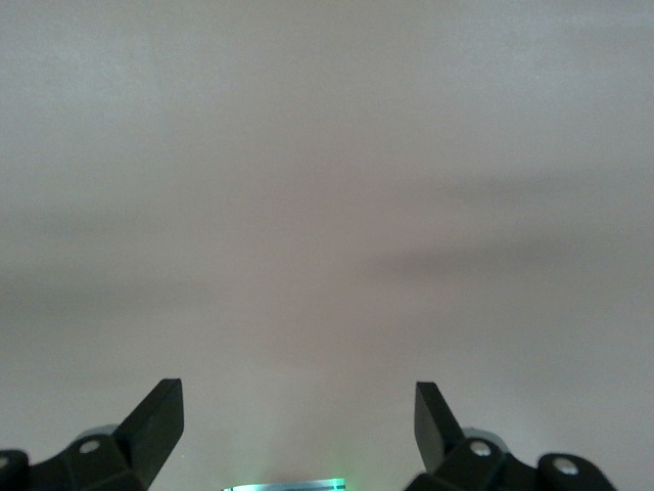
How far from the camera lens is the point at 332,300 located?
527 millimetres

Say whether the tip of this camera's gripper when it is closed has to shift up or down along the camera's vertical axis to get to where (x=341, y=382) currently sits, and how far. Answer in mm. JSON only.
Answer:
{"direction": "down", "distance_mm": 135}

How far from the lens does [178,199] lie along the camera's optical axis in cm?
47.6

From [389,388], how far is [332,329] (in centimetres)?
13.0

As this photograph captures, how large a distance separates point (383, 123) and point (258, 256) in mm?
223

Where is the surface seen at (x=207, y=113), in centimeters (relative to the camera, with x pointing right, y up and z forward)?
(-13.8, 15.2, 44.6)

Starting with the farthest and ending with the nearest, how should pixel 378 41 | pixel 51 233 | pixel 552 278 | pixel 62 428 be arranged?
pixel 62 428
pixel 552 278
pixel 51 233
pixel 378 41

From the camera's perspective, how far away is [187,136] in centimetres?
45.3

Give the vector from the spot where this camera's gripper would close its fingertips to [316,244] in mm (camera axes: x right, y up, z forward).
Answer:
(-6, 62, 338)

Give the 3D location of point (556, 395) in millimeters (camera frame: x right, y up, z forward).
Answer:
(345, -225, 595)

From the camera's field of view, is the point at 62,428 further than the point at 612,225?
Yes

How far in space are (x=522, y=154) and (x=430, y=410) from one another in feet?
1.435

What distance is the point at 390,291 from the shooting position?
0.527 meters

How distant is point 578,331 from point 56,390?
29.40 inches

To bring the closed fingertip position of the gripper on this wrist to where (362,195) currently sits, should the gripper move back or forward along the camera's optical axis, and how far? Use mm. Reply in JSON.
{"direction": "forward", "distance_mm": 320}

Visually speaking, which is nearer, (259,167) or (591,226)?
(259,167)

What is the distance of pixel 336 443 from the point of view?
60.7 centimetres

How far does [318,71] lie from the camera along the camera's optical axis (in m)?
0.437

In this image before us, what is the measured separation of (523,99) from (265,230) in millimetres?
343

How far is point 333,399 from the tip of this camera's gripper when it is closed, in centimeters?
44.7

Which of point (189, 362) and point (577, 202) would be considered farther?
point (189, 362)

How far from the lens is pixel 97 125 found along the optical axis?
0.445 meters

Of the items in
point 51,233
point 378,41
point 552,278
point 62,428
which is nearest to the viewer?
point 378,41

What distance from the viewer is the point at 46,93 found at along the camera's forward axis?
43.2cm

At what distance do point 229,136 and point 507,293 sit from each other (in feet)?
1.353

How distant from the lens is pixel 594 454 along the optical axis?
63.7cm

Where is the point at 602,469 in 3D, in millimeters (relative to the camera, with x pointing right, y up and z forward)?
(450, -366, 648)
